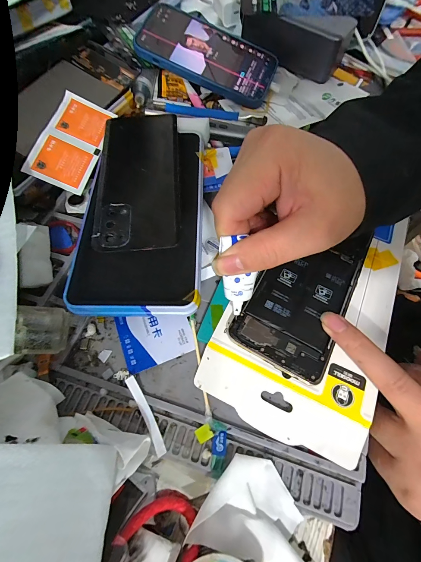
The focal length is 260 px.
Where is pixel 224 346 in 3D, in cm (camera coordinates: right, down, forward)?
(1.1, 4.9, 19.4)

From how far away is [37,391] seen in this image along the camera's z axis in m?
0.16

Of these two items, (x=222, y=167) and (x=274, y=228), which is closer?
(x=274, y=228)

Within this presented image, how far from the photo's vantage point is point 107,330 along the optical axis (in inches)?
8.08

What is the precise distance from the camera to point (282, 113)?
1.014 feet

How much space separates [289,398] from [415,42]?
1.764ft

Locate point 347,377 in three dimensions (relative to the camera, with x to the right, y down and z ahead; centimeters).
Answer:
(9.7, 6.9, 18.6)

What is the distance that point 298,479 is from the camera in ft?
0.54

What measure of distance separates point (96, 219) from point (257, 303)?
15.2cm

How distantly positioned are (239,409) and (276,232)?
121 mm

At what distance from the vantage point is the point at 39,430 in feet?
0.48

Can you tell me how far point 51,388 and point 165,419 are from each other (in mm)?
78

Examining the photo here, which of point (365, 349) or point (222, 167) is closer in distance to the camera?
point (365, 349)

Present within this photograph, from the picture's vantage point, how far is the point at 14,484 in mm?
110

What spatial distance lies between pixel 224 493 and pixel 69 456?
0.291 feet

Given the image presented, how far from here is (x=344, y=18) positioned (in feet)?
1.00

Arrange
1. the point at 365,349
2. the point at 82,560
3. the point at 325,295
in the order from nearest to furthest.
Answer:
the point at 82,560, the point at 365,349, the point at 325,295

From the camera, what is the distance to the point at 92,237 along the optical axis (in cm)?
21.4

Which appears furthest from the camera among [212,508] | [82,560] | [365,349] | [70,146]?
[70,146]

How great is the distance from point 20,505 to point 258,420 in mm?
130

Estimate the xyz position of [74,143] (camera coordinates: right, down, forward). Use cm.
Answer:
(-13.1, -13.2, 25.1)

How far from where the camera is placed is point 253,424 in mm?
175

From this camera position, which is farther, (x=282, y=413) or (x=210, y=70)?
(x=210, y=70)
